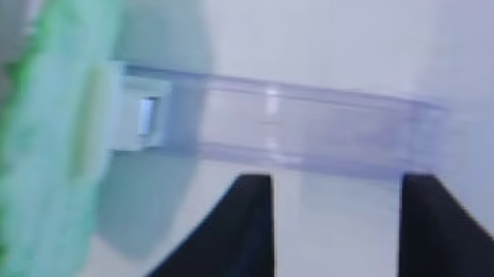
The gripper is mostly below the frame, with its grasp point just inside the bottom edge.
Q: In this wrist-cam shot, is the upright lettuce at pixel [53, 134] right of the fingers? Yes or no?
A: no
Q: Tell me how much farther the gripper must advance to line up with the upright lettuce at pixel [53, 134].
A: approximately 9.2 cm
